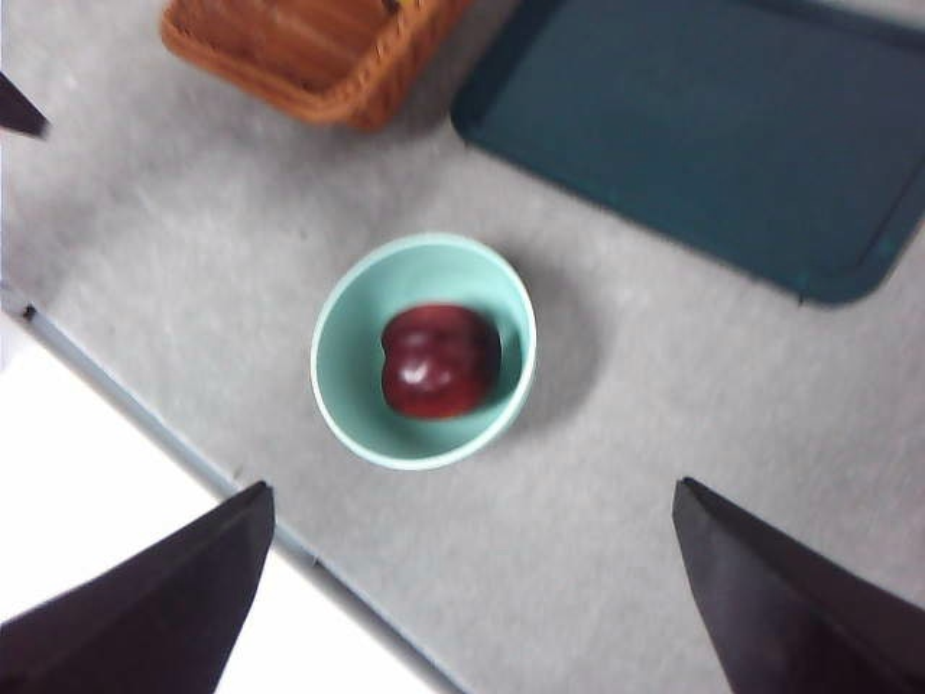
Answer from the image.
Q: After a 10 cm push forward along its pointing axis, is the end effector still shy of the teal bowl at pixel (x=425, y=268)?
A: yes
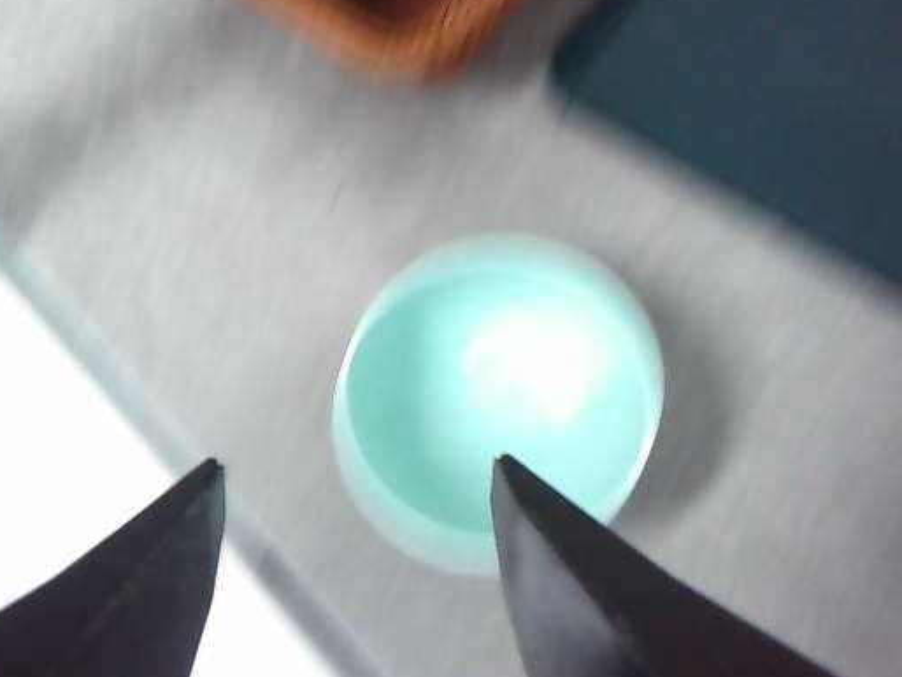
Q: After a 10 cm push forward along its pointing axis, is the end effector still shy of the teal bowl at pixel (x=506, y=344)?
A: yes
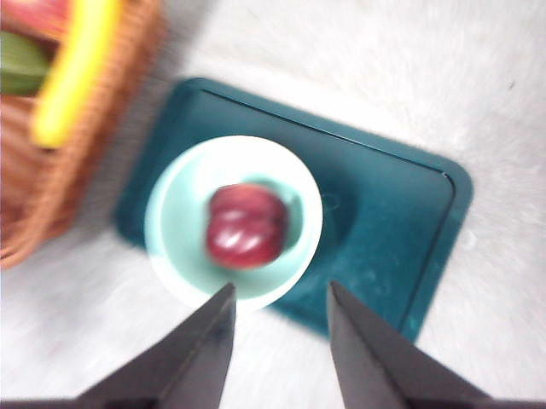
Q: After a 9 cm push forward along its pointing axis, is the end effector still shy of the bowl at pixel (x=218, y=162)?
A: yes
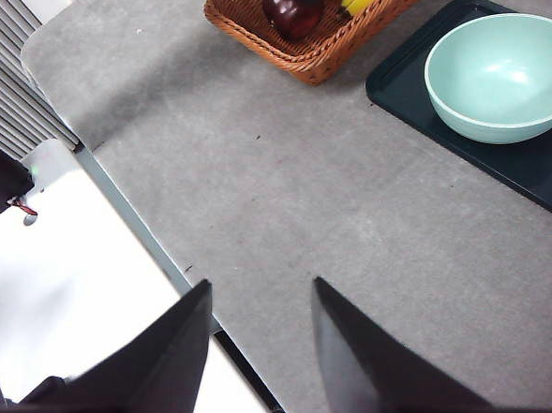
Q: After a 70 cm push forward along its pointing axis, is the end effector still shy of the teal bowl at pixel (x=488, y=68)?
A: no
